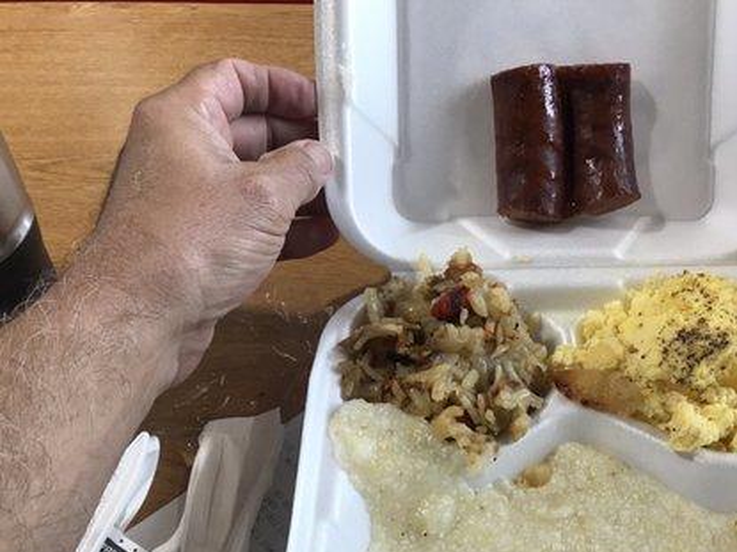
Check: the browned sausage located at <530, 144> nearer than 46 in to camera? Answer yes or no.
yes
Let me know whether the scrambled egg located at <698, 361> is farther from the camera than 34 in. Answer yes or no.
no
So how far away from us is the surface at <505, 252> in this picture? Measure in inches.
21.2 in
the depth at the surface at <540, 240>? Measure in inches.
21.4 in
distance camera the surface at <537, 22>
Measure in inches.
22.0 in
What is the direct line distance between the browned sausage located at <530, 144> and the surface at <505, 252>? Measure in inches.
1.8 in
